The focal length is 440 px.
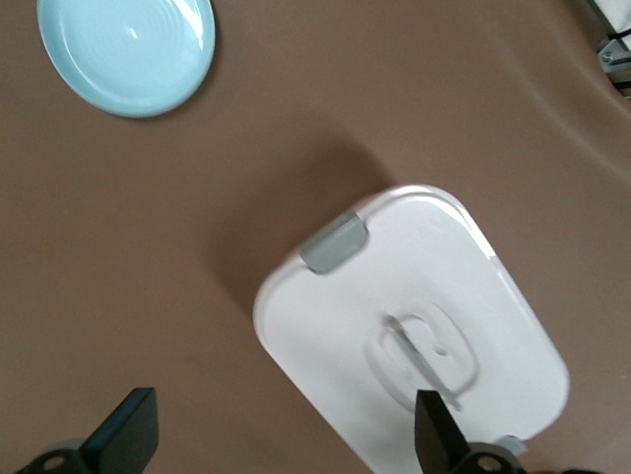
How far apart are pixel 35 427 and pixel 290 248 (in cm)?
43.7

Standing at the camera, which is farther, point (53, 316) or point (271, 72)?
point (53, 316)

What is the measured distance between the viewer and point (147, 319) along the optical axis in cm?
57.5

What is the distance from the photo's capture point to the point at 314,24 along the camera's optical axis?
50.9 centimetres

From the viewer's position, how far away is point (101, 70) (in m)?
0.496

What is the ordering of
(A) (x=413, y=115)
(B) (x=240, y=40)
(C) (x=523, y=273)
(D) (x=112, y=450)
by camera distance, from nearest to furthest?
1. (D) (x=112, y=450)
2. (B) (x=240, y=40)
3. (A) (x=413, y=115)
4. (C) (x=523, y=273)

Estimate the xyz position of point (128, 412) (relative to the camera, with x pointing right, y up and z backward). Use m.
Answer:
(-0.056, -0.053, -0.129)

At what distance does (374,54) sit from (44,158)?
41.1cm

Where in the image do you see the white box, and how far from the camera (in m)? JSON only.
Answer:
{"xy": [423, 311], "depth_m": 0.435}

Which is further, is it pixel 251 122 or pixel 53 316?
pixel 53 316

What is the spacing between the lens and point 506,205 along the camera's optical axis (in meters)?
0.577

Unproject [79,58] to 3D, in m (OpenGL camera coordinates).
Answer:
(-0.265, 0.201, -0.492)

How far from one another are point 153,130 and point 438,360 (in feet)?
1.359

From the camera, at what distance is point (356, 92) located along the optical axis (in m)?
0.530

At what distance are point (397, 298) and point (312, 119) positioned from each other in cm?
24.3

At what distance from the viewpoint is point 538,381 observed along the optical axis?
464mm

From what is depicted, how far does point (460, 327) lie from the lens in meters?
0.442

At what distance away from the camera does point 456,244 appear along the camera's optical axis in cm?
42.0

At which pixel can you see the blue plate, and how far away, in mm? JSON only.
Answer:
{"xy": [127, 40], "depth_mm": 491}
